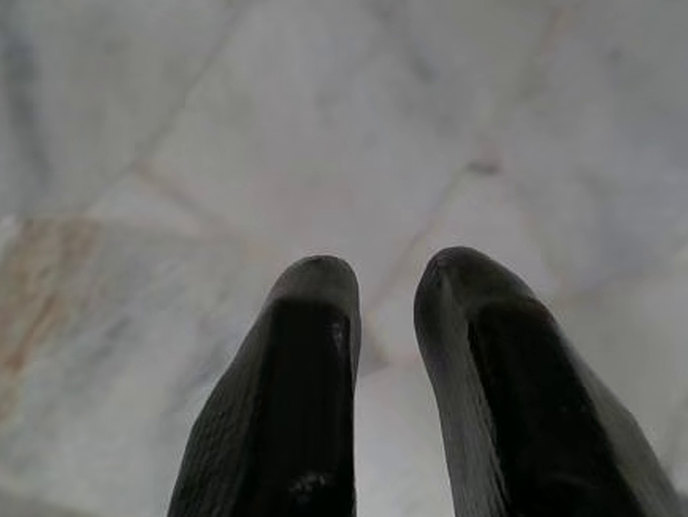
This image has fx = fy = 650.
### Is the camera more than 1500 mm away from pixel column 217, row 238?
No

### Give the depth of pixel column 674, row 97 relative to the camera.
Roughly 741 mm

### Which is at a greater distance from the camera, pixel column 7, row 325 or pixel column 566, row 298?
Pixel column 7, row 325

### Determine the distance from pixel column 7, row 325 to pixel column 566, row 298.
Roughly 673 mm

### Give me the depth of pixel column 284, row 216.
Roughly 760 mm

### Which is closer: pixel column 194, row 205, pixel column 311, row 325?
Pixel column 311, row 325

### Compute the norm of the vector from pixel column 284, row 216 to pixel column 311, row 325.
Roughly 695 mm

